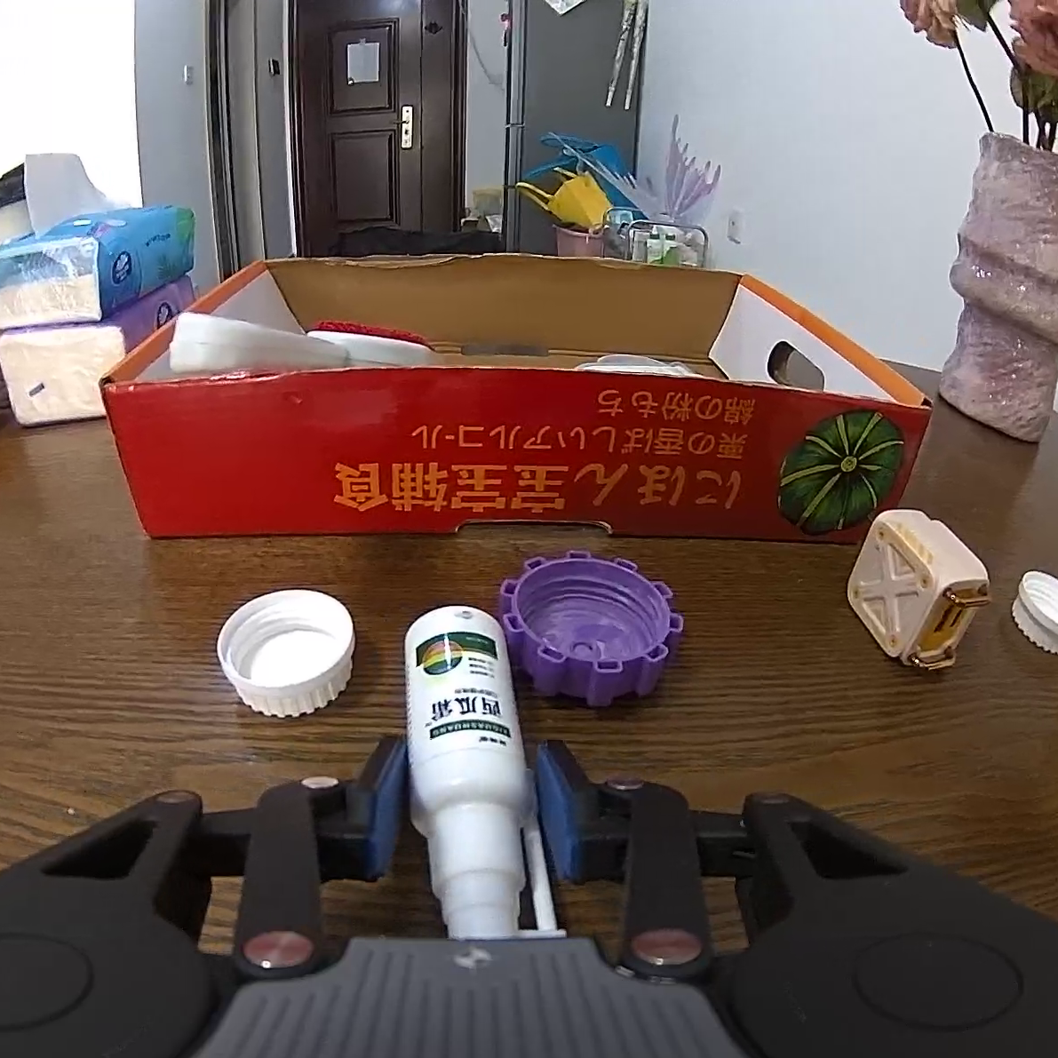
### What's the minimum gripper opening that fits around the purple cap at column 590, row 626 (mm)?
About 52mm across.

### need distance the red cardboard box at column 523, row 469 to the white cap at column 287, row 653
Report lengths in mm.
Close to 105mm.

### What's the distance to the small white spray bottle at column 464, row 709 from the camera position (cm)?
14.5cm from the camera.

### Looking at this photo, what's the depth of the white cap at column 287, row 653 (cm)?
19.1cm.

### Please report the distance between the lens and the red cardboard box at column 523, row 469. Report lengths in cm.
The red cardboard box at column 523, row 469 sits about 23.5cm away.

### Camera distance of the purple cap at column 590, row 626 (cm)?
Its depth is about 19.7cm.

